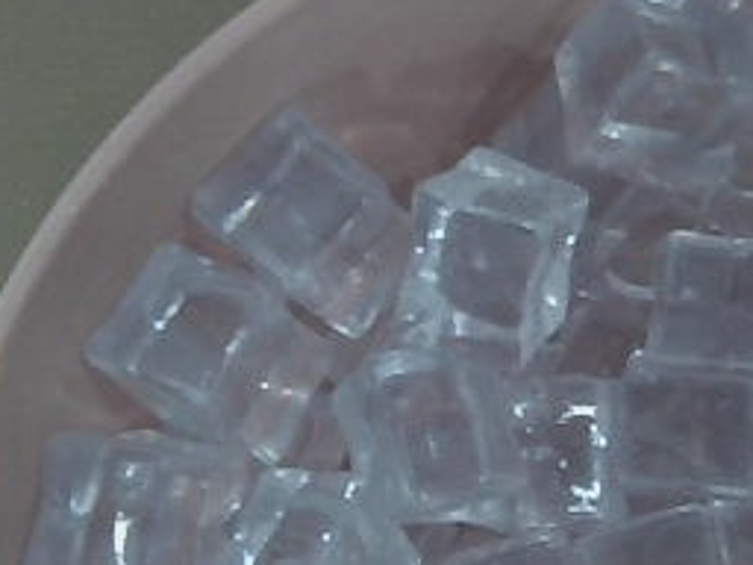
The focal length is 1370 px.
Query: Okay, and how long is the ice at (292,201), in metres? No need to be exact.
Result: 0.03 metres.
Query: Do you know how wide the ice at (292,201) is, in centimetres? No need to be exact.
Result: 2 centimetres.
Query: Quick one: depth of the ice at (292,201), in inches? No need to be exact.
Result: 7 inches.
